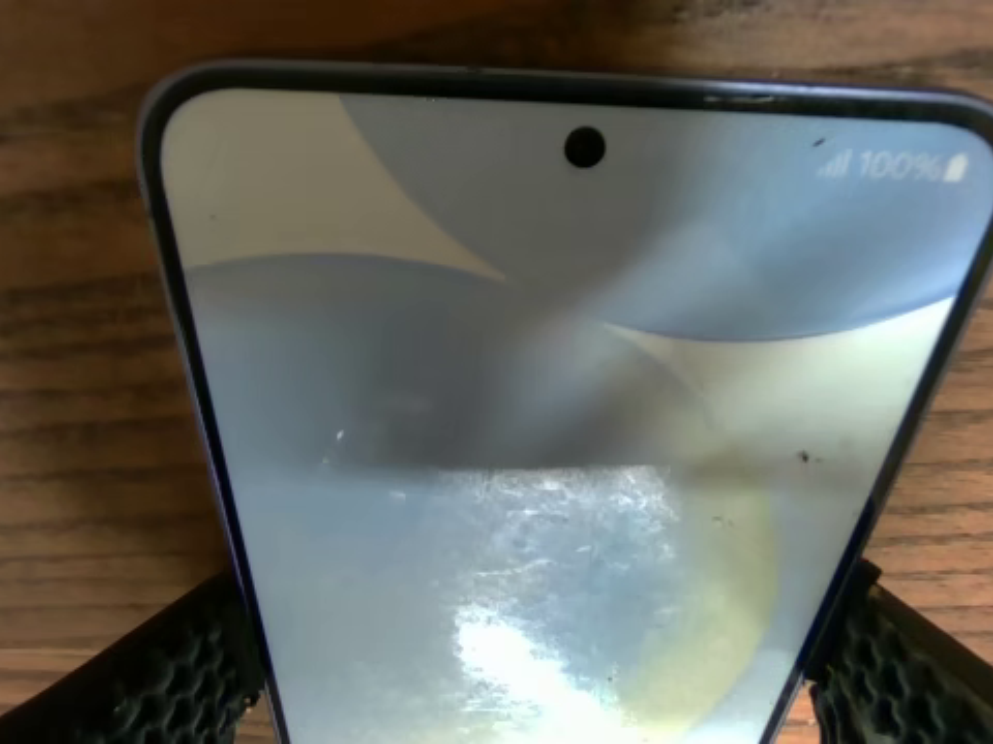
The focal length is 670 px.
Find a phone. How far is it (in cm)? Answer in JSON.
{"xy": [572, 300], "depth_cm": 6.3}
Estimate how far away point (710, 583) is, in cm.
8.1
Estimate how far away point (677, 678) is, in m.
0.091
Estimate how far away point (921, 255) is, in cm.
6.1
